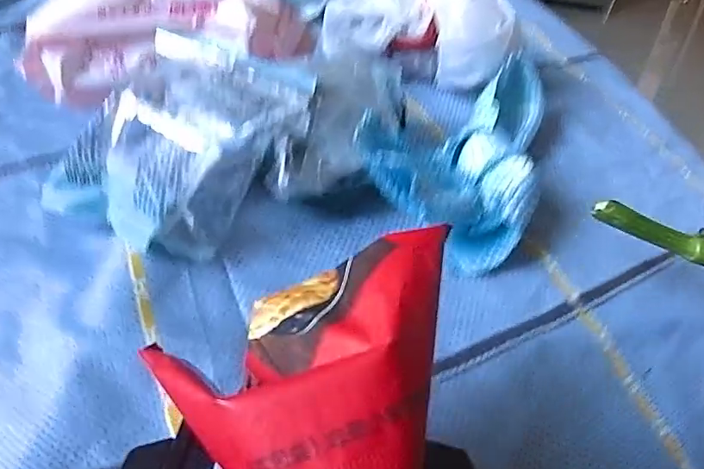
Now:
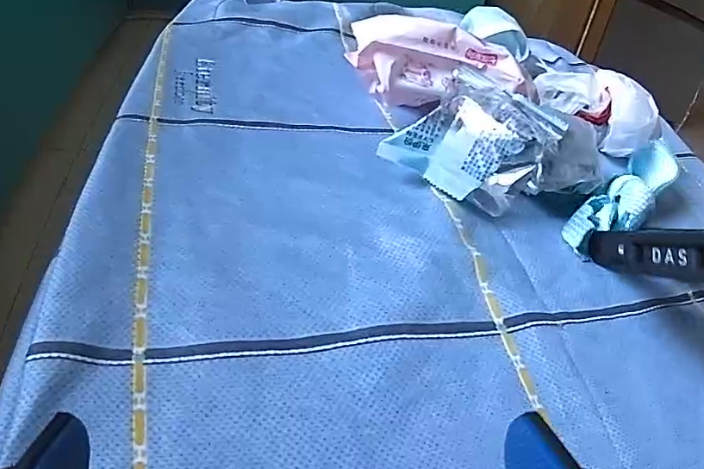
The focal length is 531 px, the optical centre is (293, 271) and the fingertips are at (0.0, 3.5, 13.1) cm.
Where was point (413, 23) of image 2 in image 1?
out of view
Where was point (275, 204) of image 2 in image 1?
out of view
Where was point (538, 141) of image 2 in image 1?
[262, 123]
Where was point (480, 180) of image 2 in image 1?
[159, 215]
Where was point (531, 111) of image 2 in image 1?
[258, 76]
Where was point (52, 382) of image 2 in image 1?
out of view
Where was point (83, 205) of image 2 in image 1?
out of view
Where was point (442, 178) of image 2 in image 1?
[119, 221]
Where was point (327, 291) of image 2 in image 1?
out of view
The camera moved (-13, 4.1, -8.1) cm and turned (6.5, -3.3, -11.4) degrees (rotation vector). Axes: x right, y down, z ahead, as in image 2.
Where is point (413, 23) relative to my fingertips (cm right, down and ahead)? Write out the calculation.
Same point in image 1: out of view, so can't triangulate
Depth ≈ 29.7 cm
Right of the camera ≈ 7.4 cm
Down from the camera ≈ -15.3 cm
From the fingertips = (right, down, depth) - fingertips = (7.4, -15.3, 29.7) - (0.0, 3.5, 13.1) = (7.4, -18.8, 16.6) cm
Between the fingers? no
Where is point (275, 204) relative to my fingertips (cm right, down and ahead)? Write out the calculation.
Same point in image 1: out of view, so can't triangulate
Depth ≈ 26.5 cm
Right of the camera = (x - centre x) * depth / focal length = (275 - 293) * 26.5 / 531 = -0.9 cm
Down from the camera = (y - centre y) * depth / focal length = (204 - 271) * 26.5 / 531 = -3.3 cm
From the fingertips = (right, down, depth) - fingertips = (-0.9, -3.3, 26.5) - (0.0, 3.5, 13.1) = (-0.9, -6.8, 13.4) cm
Between the fingers? no
